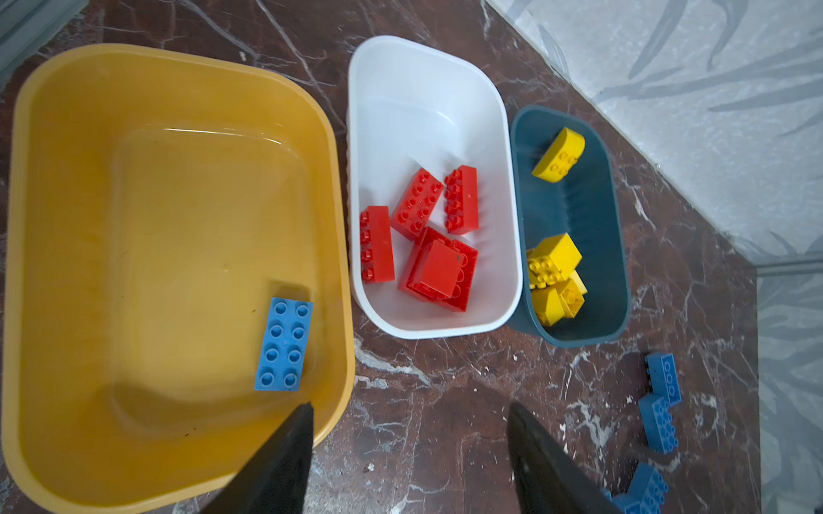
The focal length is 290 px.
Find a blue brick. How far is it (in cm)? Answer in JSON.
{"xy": [278, 368], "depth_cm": 21.9}
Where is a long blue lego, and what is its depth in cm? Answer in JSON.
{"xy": [656, 414], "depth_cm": 40.2}
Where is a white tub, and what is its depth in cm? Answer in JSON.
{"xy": [427, 111], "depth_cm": 32.9}
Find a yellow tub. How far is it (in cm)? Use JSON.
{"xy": [175, 216], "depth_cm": 22.1}
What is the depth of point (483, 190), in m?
0.32
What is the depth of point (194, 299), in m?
0.22
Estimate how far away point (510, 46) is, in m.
0.42
